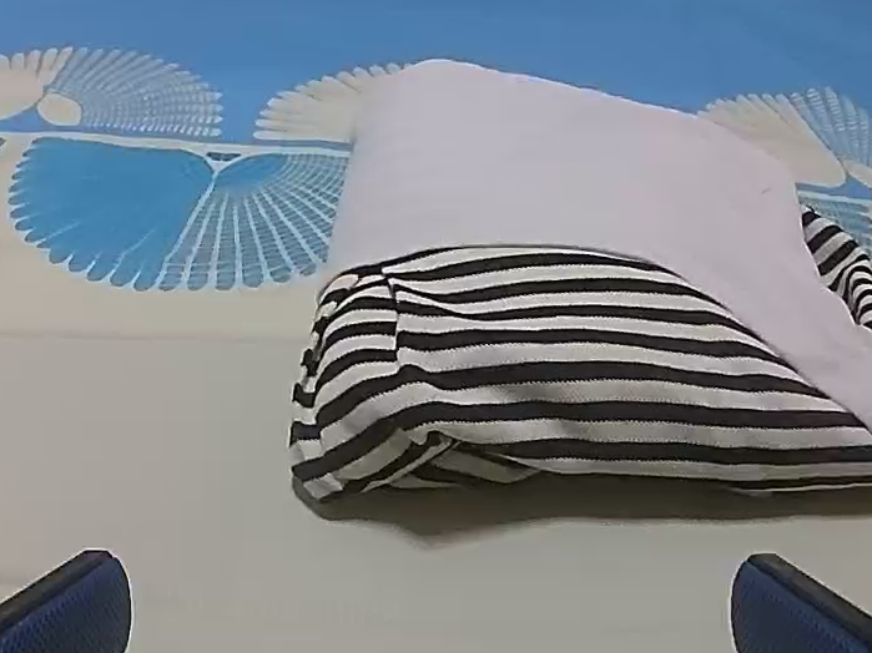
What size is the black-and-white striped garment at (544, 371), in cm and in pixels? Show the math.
Real size ≈ 21.1 cm
Opposite edges: (300, 375), (791, 367)
Apparent size = sqrt((791 - 300)^2 + (375 - 367)^2) = 491 px
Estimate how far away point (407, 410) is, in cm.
34.5
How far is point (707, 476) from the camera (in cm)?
37.4
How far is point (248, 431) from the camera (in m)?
0.395
